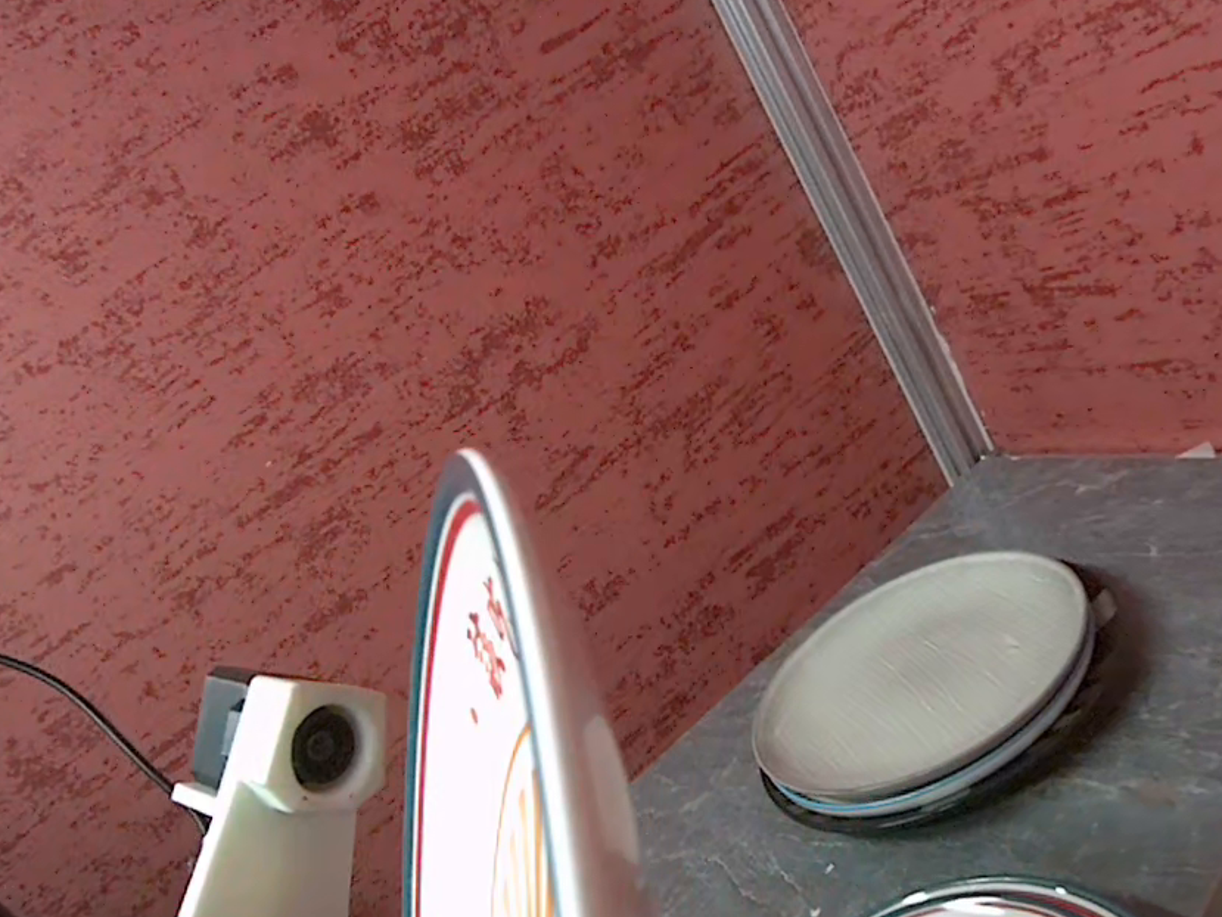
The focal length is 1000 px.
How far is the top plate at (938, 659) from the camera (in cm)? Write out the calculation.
Real span ~ 20.6 cm
Edge pixels: (756, 759), (1085, 595)
Apparent span = sqrt((1085 - 756)**2 + (759 - 595)**2) = 368 px
Distance = focal length * real span / apparent span = 1000 * 20.6 / 368 = 56.0 cm
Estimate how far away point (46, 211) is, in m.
0.617
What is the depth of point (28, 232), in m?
0.615
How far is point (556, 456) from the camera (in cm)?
76.7
